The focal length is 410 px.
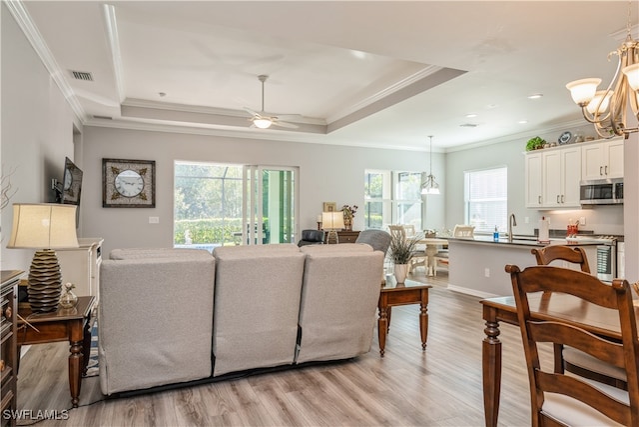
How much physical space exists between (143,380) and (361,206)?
6699mm

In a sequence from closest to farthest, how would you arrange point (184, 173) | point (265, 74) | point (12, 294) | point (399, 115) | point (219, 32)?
point (12, 294)
point (219, 32)
point (265, 74)
point (399, 115)
point (184, 173)

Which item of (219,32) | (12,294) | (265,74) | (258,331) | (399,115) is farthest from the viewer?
(399,115)

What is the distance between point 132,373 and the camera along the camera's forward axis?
255 cm

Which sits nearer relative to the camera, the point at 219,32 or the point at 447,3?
the point at 447,3

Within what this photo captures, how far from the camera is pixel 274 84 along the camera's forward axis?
5.64m

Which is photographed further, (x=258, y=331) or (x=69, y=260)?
(x=69, y=260)

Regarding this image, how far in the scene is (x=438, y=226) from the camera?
9711mm

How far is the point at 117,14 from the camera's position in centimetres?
360

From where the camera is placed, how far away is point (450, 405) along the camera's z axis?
8.42ft

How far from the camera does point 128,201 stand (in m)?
7.00

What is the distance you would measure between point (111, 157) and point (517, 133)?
7.39 meters

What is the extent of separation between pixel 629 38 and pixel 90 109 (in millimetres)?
6391

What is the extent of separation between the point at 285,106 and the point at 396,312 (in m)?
3.83

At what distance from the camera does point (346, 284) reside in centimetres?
305

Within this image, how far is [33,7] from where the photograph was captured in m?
3.01

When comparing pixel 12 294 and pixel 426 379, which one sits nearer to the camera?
pixel 12 294

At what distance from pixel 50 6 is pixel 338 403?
3477mm

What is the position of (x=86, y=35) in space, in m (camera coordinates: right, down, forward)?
(-2.00, -1.52, 3.48)

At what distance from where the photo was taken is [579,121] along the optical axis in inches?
261

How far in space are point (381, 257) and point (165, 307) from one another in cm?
161

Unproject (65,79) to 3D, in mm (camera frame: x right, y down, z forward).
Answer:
(-2907, -1530, 4637)

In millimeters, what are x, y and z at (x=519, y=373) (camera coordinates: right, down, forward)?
(1514, 1209, 3066)
